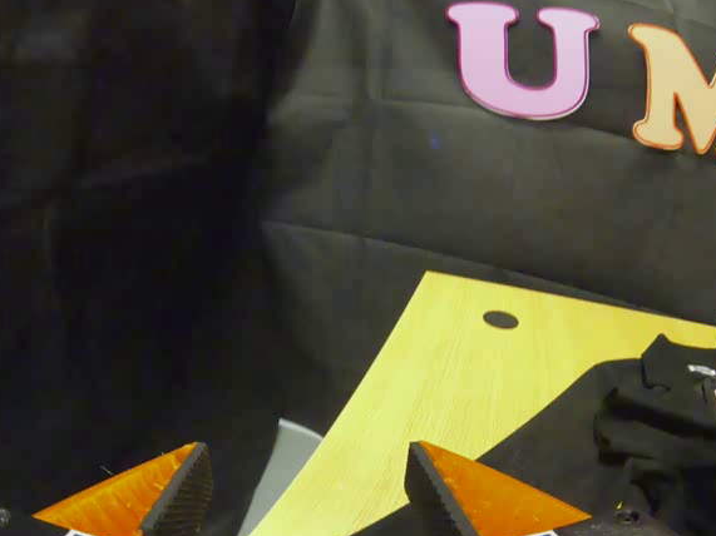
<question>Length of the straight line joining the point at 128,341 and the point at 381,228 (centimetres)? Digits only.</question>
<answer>57.9</answer>
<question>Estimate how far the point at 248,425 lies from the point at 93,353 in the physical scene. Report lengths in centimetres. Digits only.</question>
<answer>57.1</answer>
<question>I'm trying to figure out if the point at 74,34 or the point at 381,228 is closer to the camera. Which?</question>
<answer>point at 74,34</answer>
